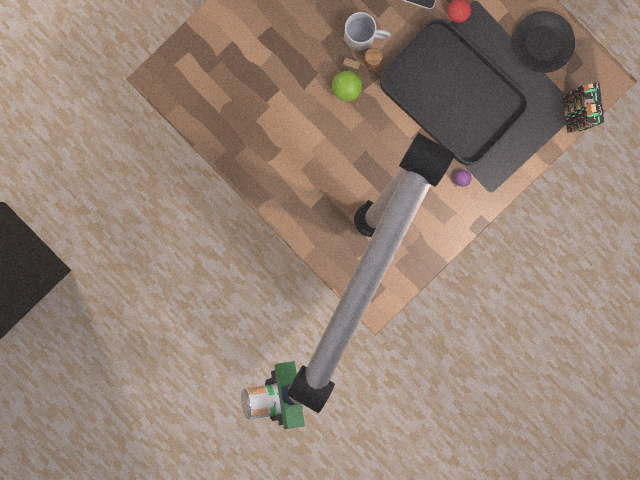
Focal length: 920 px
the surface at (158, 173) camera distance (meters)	2.86
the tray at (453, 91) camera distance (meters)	2.22
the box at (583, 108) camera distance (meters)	2.07
